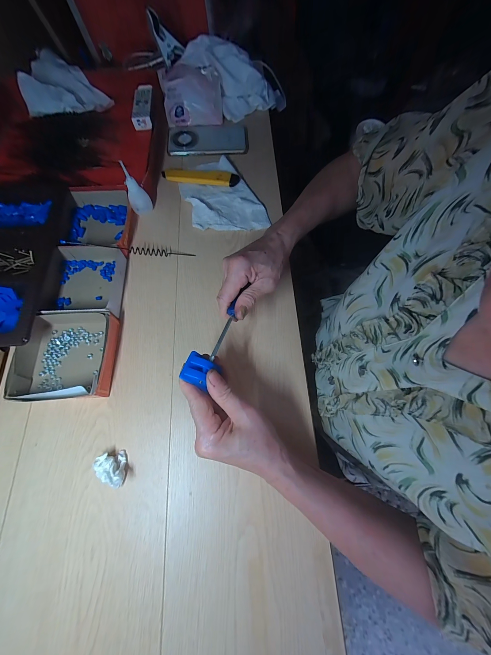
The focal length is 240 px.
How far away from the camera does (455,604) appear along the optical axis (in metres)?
0.22

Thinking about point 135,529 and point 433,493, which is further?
point 135,529

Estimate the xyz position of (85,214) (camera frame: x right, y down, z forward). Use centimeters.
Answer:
(-29.5, -20.9, 44.8)

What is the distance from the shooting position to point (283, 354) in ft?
1.22

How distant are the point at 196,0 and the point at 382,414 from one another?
97.0 centimetres

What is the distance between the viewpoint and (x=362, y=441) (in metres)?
0.26

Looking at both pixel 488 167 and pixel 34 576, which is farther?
pixel 34 576

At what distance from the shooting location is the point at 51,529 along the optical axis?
290mm

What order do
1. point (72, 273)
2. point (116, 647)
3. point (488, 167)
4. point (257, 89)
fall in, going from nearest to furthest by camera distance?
1. point (488, 167)
2. point (116, 647)
3. point (72, 273)
4. point (257, 89)

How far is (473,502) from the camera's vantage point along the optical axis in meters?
0.19

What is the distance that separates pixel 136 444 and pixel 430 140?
1.576 feet

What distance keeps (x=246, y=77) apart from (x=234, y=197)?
295 mm

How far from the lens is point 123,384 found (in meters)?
0.35

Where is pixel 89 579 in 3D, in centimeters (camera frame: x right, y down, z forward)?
(-17.8, 28.7, 27.7)

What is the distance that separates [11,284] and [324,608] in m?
0.58

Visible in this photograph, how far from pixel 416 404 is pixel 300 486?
139 millimetres

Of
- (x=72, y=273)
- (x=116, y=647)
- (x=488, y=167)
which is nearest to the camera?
(x=488, y=167)

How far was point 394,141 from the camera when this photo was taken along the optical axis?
30.8 centimetres

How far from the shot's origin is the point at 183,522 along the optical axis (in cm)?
29.1

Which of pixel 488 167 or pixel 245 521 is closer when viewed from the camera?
pixel 488 167

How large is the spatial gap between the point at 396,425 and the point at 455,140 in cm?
27.4

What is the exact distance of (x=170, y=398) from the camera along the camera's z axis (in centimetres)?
34.6

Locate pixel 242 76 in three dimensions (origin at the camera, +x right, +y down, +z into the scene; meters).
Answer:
(-0.007, -0.539, 0.522)
